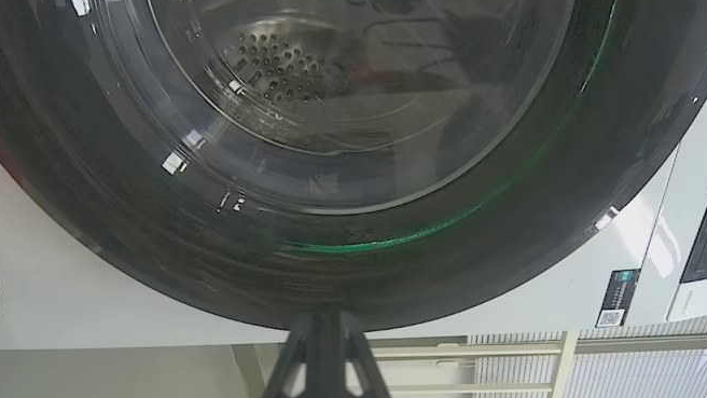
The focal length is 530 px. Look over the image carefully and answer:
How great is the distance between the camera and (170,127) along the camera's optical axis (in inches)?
16.67

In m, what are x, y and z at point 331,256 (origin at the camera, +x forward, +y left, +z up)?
(0.427, 0.017, -0.048)

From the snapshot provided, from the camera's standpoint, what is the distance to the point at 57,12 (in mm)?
345

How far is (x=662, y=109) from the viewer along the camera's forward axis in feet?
1.144

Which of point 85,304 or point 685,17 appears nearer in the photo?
point 685,17

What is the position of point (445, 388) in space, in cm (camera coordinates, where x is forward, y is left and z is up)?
(183.4, -33.8, -68.6)

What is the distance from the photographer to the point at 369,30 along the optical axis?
0.402 meters

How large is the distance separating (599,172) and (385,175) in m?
0.153

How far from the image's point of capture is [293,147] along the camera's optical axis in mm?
438

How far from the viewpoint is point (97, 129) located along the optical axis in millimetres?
373

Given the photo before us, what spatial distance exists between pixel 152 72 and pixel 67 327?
0.284 meters

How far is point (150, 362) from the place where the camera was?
3.563 feet

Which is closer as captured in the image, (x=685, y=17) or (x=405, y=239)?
(x=685, y=17)

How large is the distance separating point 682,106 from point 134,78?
1.235ft

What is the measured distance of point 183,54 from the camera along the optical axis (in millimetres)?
414

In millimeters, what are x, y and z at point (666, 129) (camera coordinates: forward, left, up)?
(353, -201, 43)

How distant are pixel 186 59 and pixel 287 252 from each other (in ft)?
0.550

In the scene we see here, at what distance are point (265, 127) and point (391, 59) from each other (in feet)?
0.366

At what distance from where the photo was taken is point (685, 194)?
1.449ft

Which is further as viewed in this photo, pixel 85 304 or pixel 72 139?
pixel 85 304

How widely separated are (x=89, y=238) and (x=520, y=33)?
0.348 meters
